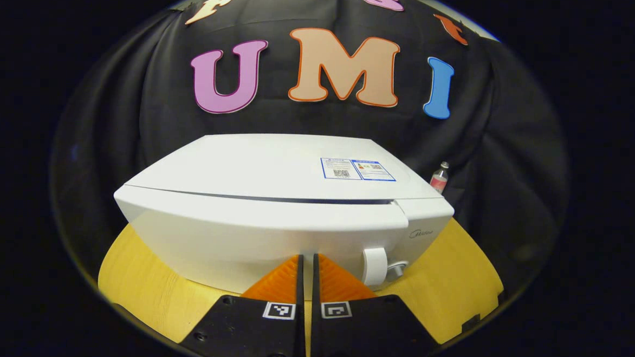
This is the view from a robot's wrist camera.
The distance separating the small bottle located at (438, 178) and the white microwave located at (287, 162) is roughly 52.0 centimetres.
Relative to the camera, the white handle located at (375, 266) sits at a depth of 12.9 centimetres.
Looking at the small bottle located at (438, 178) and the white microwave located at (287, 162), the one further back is the small bottle.
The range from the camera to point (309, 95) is 45.0 centimetres.
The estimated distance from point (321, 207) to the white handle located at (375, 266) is 7.8 centimetres.
